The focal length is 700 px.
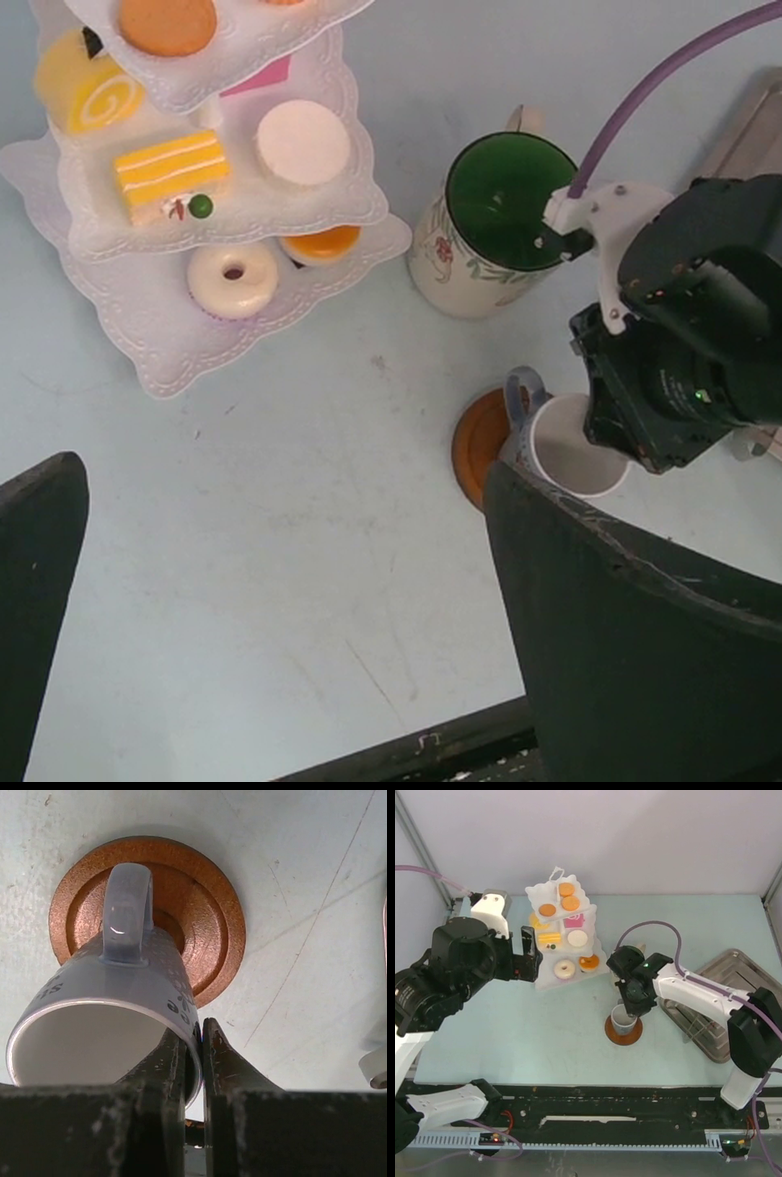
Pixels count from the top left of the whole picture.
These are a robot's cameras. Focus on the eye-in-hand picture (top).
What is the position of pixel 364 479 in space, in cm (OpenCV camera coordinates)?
(-2.2, 6.7, 53.6)

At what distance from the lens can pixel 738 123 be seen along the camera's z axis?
0.69 metres

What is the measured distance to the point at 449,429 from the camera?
562 mm

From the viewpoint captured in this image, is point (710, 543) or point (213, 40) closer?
point (213, 40)

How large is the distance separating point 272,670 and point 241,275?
290 millimetres

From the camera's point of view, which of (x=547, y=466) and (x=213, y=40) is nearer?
(x=213, y=40)

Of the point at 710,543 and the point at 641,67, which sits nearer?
the point at 710,543

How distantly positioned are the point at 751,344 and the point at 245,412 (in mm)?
340

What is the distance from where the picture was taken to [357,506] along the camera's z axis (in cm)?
53.0

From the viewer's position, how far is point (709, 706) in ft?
0.26

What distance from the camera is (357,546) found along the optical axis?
1.715 ft

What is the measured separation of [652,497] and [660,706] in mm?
530

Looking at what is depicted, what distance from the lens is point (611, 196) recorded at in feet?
1.28

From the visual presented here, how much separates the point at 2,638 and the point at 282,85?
0.42 m

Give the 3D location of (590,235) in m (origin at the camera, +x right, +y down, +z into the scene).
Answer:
(0.102, -0.082, 0.385)

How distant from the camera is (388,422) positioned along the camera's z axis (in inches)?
21.73

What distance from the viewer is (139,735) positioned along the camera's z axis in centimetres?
45.7
